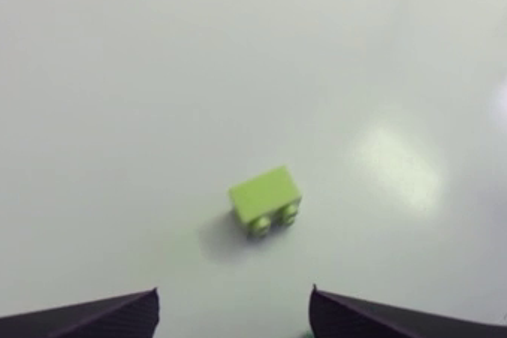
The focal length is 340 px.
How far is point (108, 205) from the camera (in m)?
0.201
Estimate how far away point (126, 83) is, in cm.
22.9
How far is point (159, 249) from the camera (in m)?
0.190
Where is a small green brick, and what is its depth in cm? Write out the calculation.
Location: (265, 198)
Edges: (236, 216), (296, 190)
Apparent size = sqrt((296 - 236)^2 + (216 - 190)^2) = 65 px
True size ≈ 3.1 cm
Depth = focal length * true size / apparent size = 340 * 3.1 / 65 = 16.2 cm
